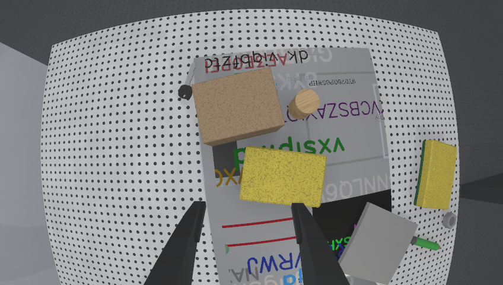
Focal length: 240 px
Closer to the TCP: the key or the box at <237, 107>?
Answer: In the comparison of the key and the box at <237, 107>, the gripper's nearest is the box.
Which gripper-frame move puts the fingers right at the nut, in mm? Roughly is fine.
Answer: The displacement from the fingertips to the nut in the end-effector frame is 358 mm right, 180 mm down and 95 mm forward.
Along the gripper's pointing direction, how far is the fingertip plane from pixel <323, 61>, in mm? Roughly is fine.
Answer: The approach depth from the fingertips to pixel <323, 61> is about 235 mm.
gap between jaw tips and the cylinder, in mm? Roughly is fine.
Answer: Measured at the fingertips, my distance to the cylinder is 166 mm.
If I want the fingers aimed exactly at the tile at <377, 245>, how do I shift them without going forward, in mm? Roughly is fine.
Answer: In the wrist camera view, aligning the jaws with the tile at <377, 245> takes a move of 184 mm right and 182 mm down.
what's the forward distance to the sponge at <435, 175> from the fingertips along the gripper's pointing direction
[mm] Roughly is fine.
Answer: Projected onto the approach axis, the distance from the fingertips to the sponge at <435, 175> comes to 127 mm.
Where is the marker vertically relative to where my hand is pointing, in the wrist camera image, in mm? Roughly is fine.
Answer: To line the gripper up with the marker in its own frame, it must move 196 mm down.
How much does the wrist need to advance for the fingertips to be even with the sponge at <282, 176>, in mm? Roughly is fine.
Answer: Along where the gripper points, the separation between its tips and the sponge at <282, 176> is 122 mm.
